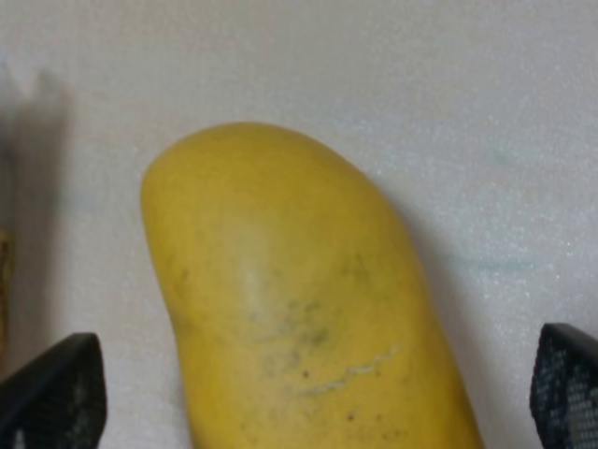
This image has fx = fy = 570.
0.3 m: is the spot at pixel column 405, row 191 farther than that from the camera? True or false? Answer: false
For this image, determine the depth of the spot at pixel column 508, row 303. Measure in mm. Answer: It's roughly 164 mm from the lens.
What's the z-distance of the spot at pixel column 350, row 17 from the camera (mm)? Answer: I'd estimate 170 mm.
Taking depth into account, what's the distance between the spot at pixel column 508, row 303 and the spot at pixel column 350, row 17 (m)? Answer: Looks like 0.095 m.
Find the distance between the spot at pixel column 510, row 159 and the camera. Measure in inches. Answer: Somewhere near 6.7 in.
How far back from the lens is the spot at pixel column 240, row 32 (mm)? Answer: It's about 165 mm away.
